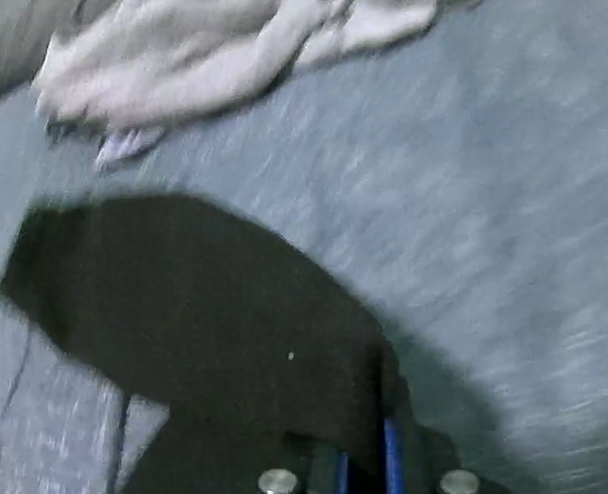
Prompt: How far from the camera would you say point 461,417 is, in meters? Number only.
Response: 0.186

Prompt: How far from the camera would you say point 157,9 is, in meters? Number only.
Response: 0.394

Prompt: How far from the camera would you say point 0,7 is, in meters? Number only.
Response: 0.607

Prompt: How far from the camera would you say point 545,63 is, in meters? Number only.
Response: 0.317

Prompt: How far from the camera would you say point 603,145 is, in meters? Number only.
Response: 0.252

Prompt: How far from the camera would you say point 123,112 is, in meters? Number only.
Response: 0.386

